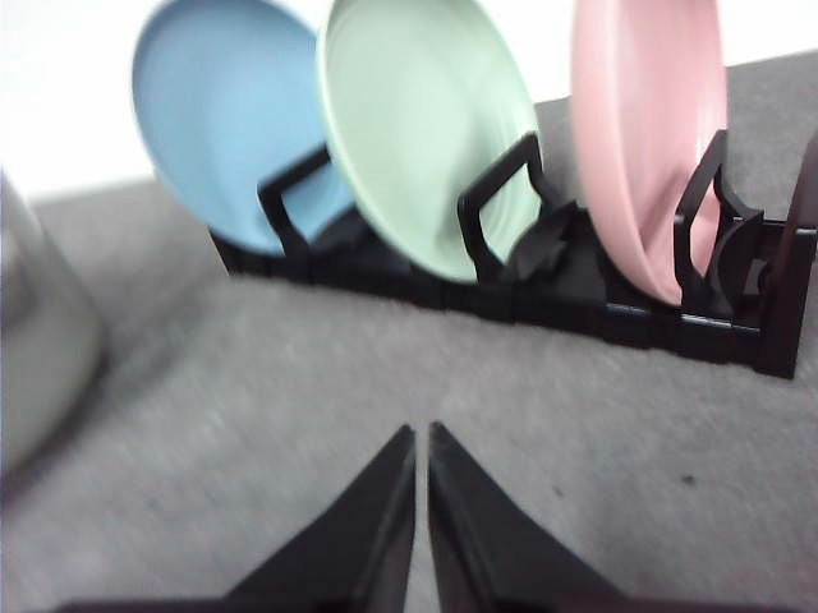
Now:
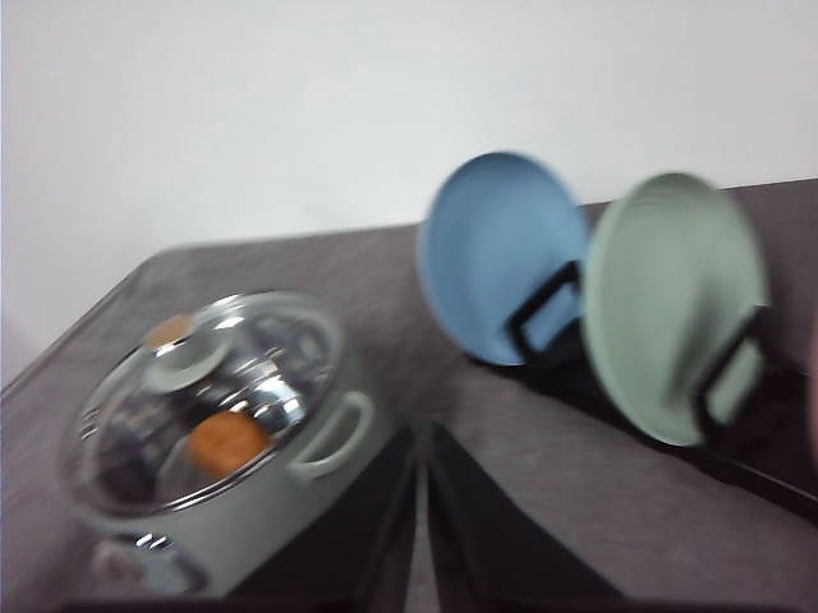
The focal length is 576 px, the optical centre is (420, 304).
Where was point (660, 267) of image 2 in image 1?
[419, 95]
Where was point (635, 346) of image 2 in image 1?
[393, 171]
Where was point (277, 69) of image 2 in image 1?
out of view
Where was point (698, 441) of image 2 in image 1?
[475, 275]
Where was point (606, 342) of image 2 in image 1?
[346, 138]
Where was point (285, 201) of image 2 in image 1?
[24, 153]
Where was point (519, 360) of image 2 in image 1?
[282, 246]
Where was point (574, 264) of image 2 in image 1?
hidden
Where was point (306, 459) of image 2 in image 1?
out of view
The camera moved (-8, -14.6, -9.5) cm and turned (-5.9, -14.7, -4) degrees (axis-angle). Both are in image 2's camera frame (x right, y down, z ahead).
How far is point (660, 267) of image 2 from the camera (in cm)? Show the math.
Match in image 1: (419, 95)
Lens distortion: small
Without the rotation = (419, 95) rotated by (5.9, 14.7, 4) degrees = (592, 21)
Shift in y = 21 - 267 = -246 px
Pixels from centre = 21 - 304 = -283 px
Depth = (focal length * move down - pixels from centre * move ahead) / shift = (576 * (-14.6) - (-283) * (-9.5)) / (-246) = (-8409.6 - 2688.5) / (-246) = -11098.1 / (-246) = 45.1 cm
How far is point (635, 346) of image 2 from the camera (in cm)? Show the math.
Match in image 1: (393, 171)
Lens distortion: small
Without the rotation = (393, 171) rotated by (5.9, 14.7, 4) degrees = (556, 106)
Shift in y = 106 - 346 = -240 px
Pixels from centre = 106 - 304 = -198 px
Depth = (focal length * move down - pixels from centre * move ahead) / shift = (576 * (-14.6) - (-198) * (-9.5)) / (-240) = (-8409.6 - 1881) / (-240) = -10290.6 / (-240) = 42.9 cm
